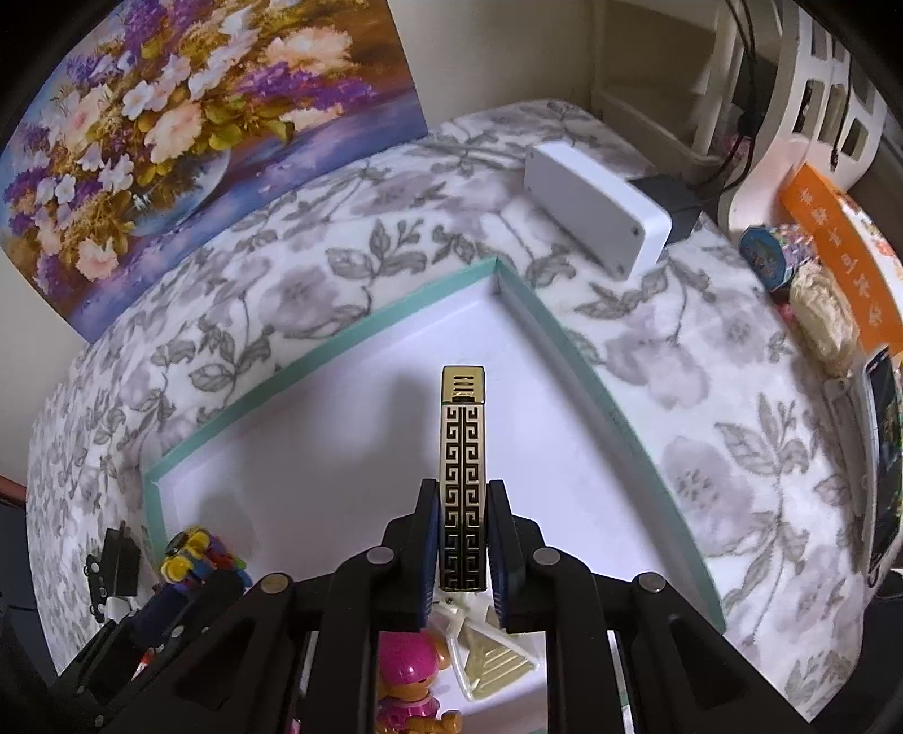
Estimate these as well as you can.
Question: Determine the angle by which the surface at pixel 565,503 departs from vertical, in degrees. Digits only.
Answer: 90

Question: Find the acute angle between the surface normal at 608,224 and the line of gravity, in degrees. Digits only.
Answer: 83

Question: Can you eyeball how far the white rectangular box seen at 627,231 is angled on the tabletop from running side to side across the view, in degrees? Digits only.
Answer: 61

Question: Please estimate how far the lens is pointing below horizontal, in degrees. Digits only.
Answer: 64

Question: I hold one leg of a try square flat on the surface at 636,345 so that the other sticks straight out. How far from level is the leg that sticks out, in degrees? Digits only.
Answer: 90

